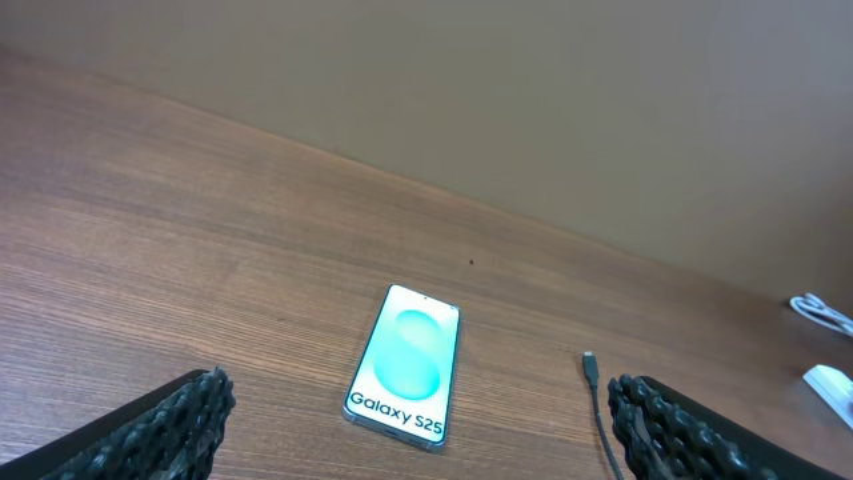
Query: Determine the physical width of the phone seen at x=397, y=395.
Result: Looks like 6.9 centimeters.
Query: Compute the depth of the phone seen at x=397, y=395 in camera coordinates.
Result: The camera is 29.2 centimeters from the phone seen at x=397, y=395.
